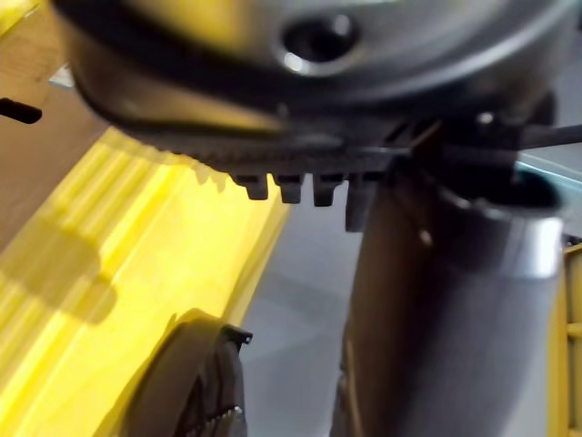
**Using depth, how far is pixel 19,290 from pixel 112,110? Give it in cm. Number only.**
14.0

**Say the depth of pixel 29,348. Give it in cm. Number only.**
12.4

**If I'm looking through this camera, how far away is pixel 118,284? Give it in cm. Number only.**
15.3

